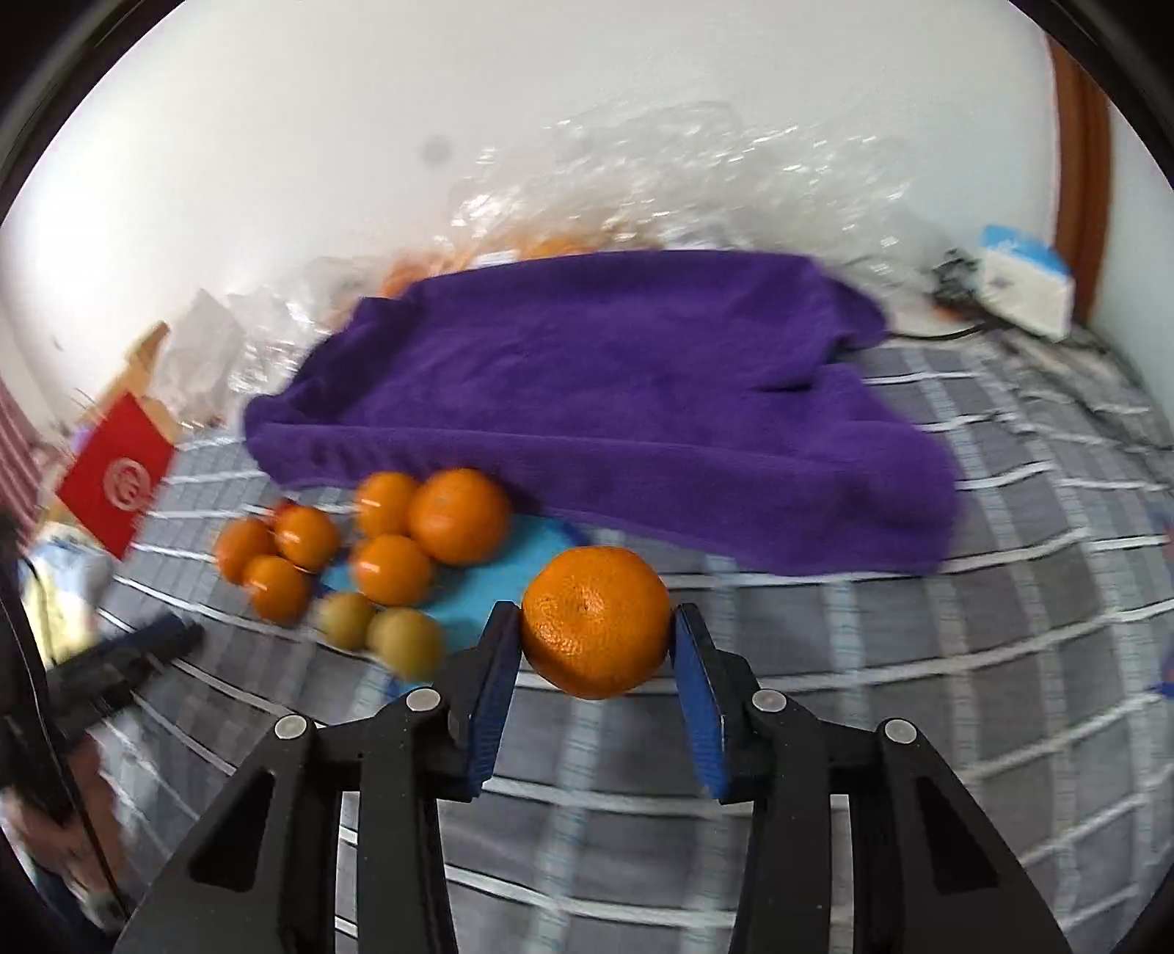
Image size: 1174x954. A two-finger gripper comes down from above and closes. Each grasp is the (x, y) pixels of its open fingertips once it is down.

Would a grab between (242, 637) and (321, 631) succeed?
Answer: No

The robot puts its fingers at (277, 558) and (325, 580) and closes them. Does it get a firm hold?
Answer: Yes

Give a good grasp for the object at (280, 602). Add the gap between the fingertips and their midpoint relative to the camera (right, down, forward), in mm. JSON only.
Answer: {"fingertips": [[255, 641], [342, 504]], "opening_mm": 86, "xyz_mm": [-148, 36, 188]}

